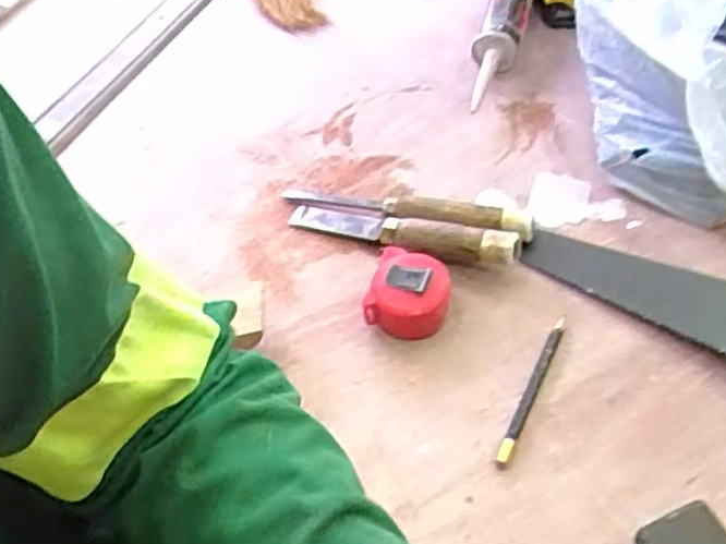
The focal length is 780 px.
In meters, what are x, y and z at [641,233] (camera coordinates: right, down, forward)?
(0.242, -0.033, 0.666)

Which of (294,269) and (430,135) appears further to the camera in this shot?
(430,135)

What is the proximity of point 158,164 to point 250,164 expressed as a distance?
106 mm

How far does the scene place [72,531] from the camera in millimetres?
392

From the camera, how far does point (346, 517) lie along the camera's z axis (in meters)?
0.311

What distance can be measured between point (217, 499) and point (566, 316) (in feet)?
1.228

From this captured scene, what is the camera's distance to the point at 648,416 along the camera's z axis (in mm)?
559

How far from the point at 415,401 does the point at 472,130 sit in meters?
0.313

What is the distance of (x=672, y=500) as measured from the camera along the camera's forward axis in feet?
1.682

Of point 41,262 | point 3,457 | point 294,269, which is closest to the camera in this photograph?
point 41,262

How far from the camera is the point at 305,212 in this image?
71.1 centimetres

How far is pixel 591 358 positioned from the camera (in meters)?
0.592

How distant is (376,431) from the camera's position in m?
0.571

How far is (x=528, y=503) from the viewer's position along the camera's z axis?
529 millimetres

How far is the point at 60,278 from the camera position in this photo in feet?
0.892

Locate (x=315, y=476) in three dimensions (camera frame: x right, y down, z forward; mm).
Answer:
(-19, 82, 319)

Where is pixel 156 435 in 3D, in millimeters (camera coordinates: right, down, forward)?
(-86, 67, 333)

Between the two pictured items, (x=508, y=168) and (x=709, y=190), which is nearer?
(x=709, y=190)

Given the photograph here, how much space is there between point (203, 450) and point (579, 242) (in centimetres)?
43.1

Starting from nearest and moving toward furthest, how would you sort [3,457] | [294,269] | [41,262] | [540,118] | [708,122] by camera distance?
[41,262] → [3,457] → [708,122] → [294,269] → [540,118]

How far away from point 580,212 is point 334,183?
23.0 centimetres

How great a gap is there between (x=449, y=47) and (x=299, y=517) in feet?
2.281
